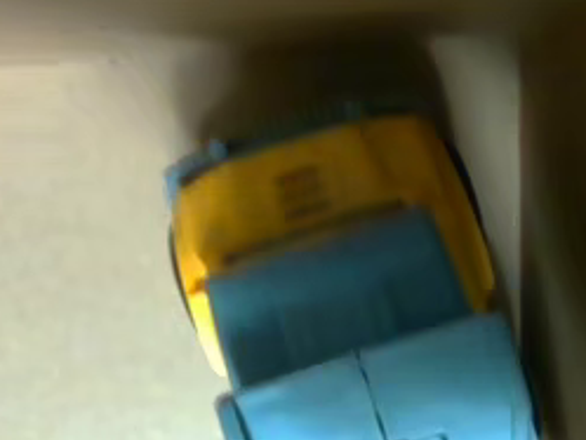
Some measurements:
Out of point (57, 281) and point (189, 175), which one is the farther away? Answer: The more distant is point (57, 281).
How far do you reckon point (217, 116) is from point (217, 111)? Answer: I get 0.1 cm.
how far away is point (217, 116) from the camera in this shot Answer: Depth: 18.4 cm.
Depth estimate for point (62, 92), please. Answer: Roughly 18.5 cm from the viewpoint.
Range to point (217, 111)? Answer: Point (217, 111) sits about 18.4 cm away.
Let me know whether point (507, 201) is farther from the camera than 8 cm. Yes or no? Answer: yes
